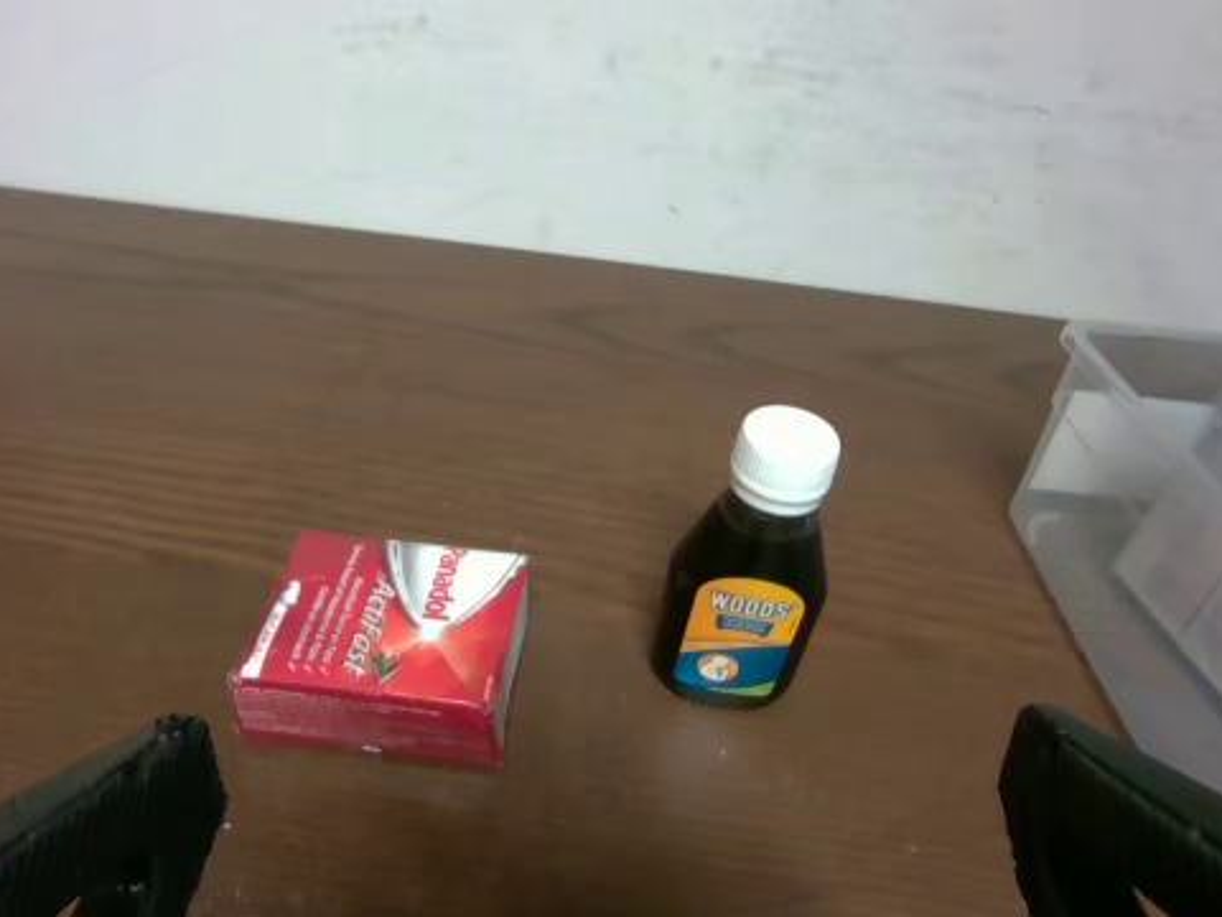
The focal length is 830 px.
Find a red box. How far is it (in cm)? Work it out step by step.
Pixel: (378, 663)
Opposite edges: (261, 631), (516, 662)
Apparent span = √((516 - 261)² + (662 - 631)²) = 257 px
Real span ≈ 8.3 cm
Distance = focal length · real span / apparent span = 830 · 8.3 / 257 = 26.8 cm
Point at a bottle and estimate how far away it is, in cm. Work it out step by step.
Pixel: (747, 587)
Opposite edges: (682, 541), (822, 569)
Apparent span = √((822 - 682)² + (569 - 541)²) = 143 px
Real span ≈ 4.6 cm
Distance = focal length · real span / apparent span = 830 · 4.6 / 143 = 26.7 cm
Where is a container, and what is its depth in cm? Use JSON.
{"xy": [1210, 531], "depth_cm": 27.7}
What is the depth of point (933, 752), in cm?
29.4
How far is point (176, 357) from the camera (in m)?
0.451
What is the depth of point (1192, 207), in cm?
55.3
